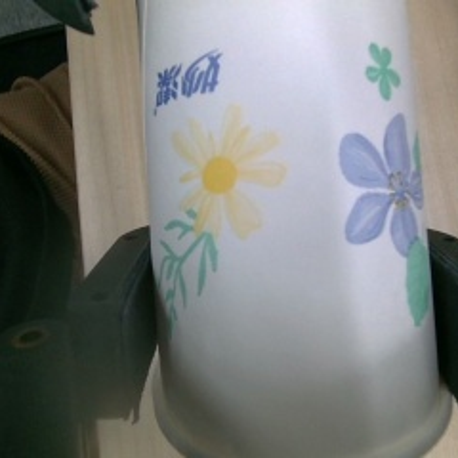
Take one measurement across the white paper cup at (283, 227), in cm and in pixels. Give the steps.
Actual span ≈ 4.2 cm
Endpoints: (151, 232), (422, 223)
Span in pixels = √((422 - 151)² + (232 - 223)²) = 271 px
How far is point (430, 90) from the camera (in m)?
0.174
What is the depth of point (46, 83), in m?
0.307
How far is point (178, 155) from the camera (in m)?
0.060
